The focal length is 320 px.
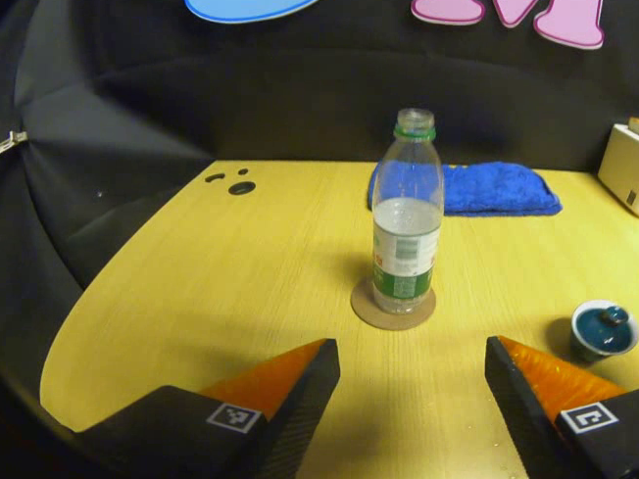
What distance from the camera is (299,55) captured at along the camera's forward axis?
17.79 inches

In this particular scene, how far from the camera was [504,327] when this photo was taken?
11.31 inches

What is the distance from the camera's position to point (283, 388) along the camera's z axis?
0.113 m

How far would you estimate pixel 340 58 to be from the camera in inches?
17.41

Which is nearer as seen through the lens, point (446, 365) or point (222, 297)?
point (446, 365)

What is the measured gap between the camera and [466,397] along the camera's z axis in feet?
0.777

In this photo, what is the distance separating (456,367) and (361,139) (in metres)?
0.463

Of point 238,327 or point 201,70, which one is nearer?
point 238,327

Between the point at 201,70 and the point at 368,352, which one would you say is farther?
the point at 201,70

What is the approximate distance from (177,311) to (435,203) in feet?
1.100

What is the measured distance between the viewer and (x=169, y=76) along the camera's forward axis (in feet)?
1.719

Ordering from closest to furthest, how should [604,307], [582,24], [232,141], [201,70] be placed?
[604,307] < [582,24] < [201,70] < [232,141]

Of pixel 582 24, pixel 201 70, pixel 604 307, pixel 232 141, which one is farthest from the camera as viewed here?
pixel 232 141

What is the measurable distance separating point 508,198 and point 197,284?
48.6 centimetres

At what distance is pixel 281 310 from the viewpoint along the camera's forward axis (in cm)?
35.8

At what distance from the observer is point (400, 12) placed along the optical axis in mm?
358

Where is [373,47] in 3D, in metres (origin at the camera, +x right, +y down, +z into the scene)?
(0.064, -0.343, 0.415)

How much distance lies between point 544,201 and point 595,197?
0.550ft

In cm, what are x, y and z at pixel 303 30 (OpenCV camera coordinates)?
(-5.8, -37.5, 41.6)

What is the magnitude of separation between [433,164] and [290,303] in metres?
0.239

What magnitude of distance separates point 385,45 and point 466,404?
1.815ft

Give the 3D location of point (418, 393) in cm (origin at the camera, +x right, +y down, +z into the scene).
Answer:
(7.8, 16.5, 25.2)

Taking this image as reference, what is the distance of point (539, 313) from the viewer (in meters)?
0.287
